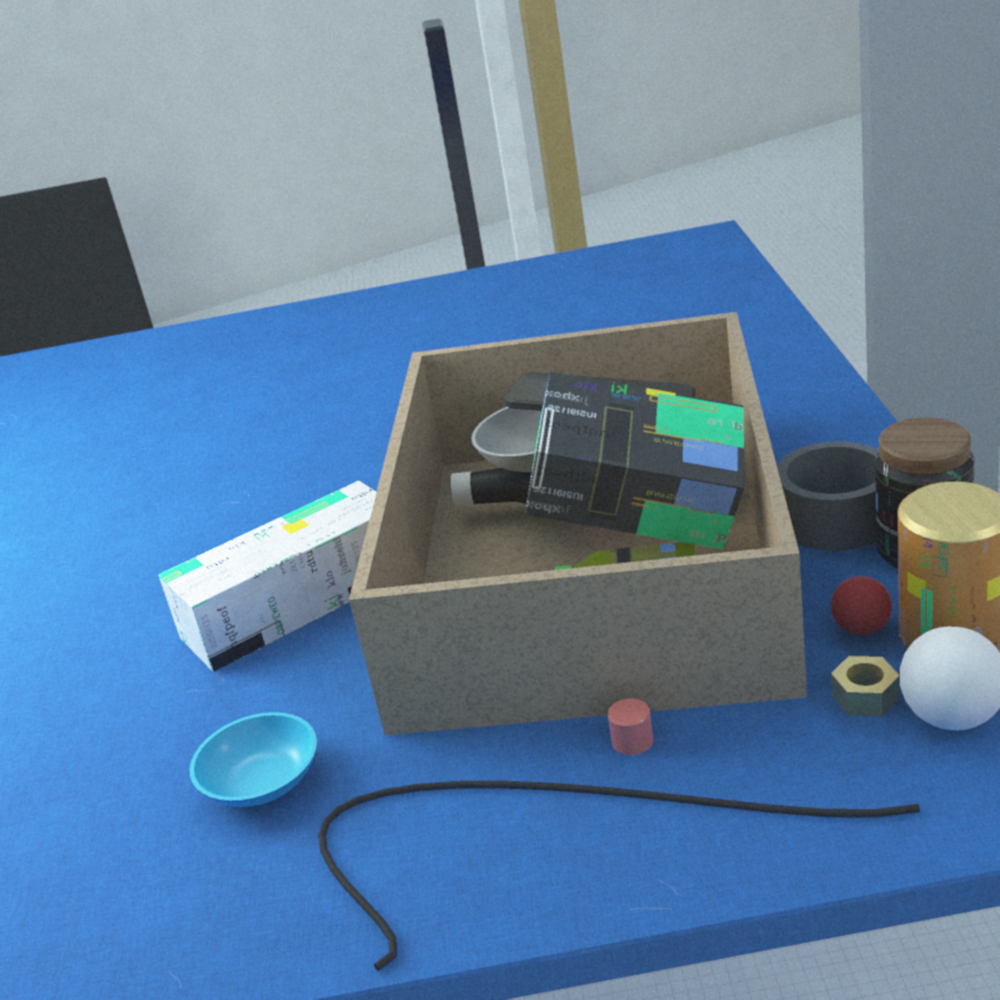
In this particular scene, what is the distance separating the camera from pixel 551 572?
2.915 ft

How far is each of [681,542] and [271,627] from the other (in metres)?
0.336

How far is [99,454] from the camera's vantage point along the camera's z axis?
1443 mm

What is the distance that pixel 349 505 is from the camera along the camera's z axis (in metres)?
1.124

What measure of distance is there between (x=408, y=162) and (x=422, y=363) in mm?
3284

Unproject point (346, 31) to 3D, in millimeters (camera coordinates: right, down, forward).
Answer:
(-474, -1445, 4107)

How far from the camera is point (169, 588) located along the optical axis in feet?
3.491

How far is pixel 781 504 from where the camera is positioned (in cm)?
91.6

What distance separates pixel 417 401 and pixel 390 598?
0.327m

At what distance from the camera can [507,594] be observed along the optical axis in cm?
89.0

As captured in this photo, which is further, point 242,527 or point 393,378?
point 393,378

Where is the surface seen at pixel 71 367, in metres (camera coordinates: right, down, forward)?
(-0.540, -0.167, 1.677)

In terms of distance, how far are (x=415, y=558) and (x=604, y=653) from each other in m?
0.239

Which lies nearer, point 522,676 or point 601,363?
point 522,676

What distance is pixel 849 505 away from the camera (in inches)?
41.16

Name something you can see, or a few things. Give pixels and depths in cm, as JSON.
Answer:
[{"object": "bowl", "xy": [254, 759], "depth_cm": 95.3}]

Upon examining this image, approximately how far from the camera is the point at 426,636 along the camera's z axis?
912 mm

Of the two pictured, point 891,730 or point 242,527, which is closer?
point 891,730
